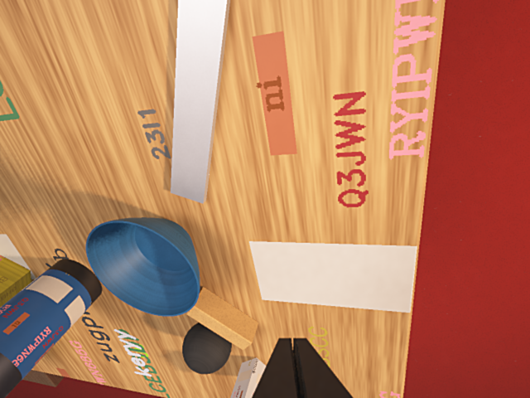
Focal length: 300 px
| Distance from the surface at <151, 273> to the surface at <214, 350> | 3.2 in |
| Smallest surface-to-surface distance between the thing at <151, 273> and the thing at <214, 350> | 1.5 in |
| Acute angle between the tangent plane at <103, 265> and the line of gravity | 26 deg |
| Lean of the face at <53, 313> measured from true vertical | 0 deg |
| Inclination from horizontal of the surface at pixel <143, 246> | 1 deg |
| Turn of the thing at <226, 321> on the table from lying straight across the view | 32 deg |
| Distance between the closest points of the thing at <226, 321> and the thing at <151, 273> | 0.6 in |
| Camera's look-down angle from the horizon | 57 deg |
